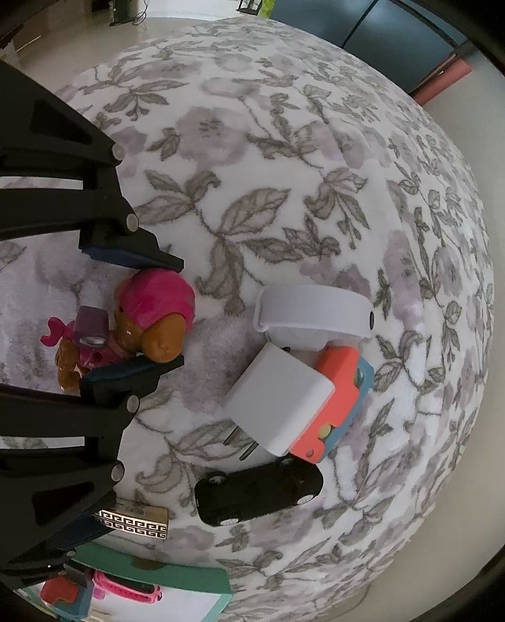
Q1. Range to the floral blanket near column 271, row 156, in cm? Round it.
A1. 15

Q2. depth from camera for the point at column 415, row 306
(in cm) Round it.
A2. 15

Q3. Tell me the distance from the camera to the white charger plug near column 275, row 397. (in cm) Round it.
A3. 10

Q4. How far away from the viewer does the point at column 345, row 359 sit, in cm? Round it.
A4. 12

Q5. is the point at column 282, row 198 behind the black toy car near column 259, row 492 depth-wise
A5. Yes

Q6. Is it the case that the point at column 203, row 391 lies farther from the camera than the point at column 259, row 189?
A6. No

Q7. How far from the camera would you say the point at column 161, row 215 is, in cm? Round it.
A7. 13

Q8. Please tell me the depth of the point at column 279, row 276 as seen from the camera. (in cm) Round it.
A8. 14

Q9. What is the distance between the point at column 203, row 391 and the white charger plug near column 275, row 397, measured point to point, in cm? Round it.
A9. 4

